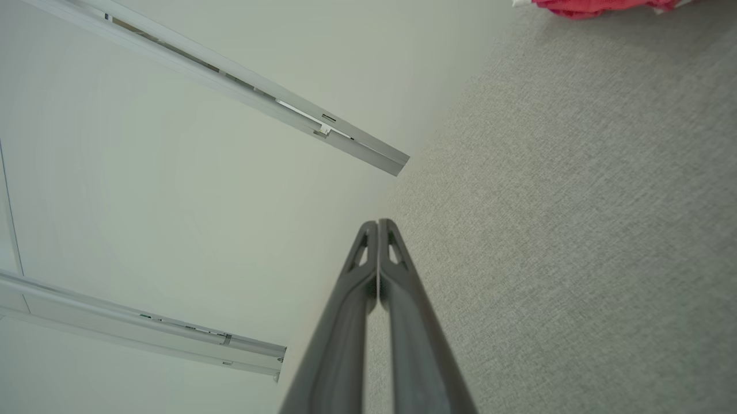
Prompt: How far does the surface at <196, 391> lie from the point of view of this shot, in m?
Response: Depth: 1.133 metres.

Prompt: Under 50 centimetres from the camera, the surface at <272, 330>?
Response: no

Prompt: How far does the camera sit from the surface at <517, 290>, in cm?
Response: About 18.4 centimetres from the camera.

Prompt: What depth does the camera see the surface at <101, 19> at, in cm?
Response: That's 55.6 centimetres.

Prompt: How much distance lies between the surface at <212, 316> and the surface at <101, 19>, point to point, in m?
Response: Estimated: 1.049 metres.

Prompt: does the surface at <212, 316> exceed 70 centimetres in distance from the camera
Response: yes

